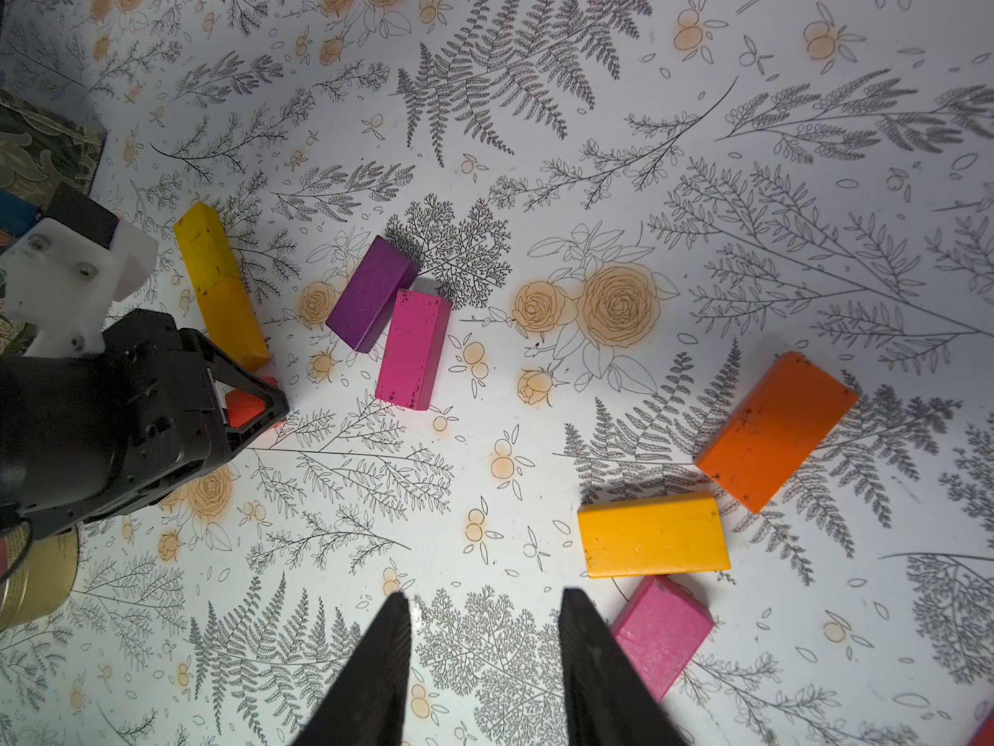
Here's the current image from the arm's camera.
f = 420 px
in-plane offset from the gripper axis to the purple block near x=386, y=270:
56 mm to the left, 31 mm up
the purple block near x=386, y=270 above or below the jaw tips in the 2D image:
above
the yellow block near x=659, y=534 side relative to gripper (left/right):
right
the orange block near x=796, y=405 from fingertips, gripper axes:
130 mm to the right, 0 mm up, 89 mm forward
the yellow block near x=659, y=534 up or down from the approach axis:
down
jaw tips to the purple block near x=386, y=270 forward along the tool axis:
179 mm
